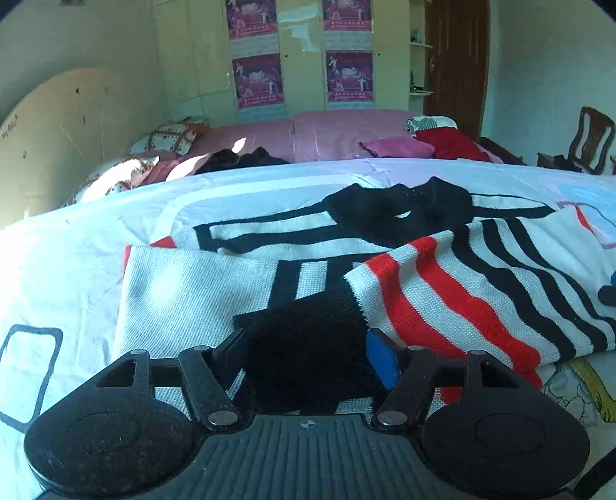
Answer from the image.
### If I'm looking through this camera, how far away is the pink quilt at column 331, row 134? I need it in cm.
117.6 centimetres

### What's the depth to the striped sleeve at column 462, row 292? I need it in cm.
16.5 centimetres

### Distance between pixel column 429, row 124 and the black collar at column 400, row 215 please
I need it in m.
1.223 metres

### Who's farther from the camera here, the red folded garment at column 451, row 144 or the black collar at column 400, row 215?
The red folded garment

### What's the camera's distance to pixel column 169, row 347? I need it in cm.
15.1 centimetres

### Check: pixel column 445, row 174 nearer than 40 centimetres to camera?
Yes

